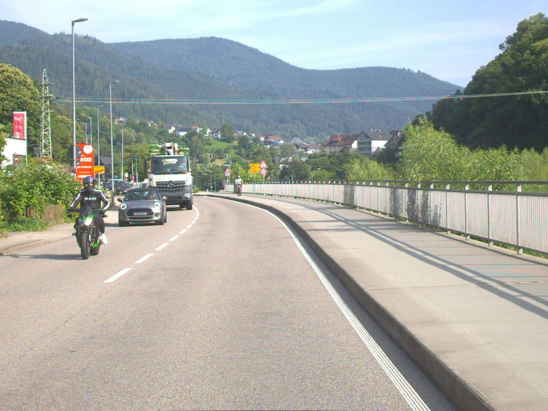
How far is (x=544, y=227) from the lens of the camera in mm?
18243

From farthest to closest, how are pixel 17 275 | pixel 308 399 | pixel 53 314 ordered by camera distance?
pixel 17 275, pixel 53 314, pixel 308 399

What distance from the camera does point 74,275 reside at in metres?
19.4

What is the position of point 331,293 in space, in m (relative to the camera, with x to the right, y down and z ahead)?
(0.78, 1.17, 15.81)

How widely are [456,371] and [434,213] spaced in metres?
21.9

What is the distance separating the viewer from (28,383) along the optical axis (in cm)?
888

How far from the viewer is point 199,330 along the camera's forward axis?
477 inches

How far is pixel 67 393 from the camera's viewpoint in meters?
8.59

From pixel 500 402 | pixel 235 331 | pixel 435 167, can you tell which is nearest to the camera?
pixel 500 402

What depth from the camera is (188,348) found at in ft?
35.2

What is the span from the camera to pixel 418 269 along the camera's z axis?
17059 mm

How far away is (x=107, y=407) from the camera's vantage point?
803 centimetres

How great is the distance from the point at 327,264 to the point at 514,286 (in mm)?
7281

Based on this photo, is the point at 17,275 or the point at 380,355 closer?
the point at 380,355

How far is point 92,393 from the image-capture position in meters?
8.48

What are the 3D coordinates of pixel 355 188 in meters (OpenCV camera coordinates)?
(3.63, -0.75, 52.18)

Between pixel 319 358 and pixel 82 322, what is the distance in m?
3.54

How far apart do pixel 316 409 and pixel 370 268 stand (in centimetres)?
957

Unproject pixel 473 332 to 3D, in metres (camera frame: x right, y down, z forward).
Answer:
(1.74, 1.09, 10.25)

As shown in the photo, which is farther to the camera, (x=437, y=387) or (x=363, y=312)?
(x=363, y=312)

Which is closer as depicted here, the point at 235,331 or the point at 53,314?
the point at 235,331

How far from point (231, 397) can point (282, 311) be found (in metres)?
5.49

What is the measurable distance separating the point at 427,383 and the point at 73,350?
343 cm
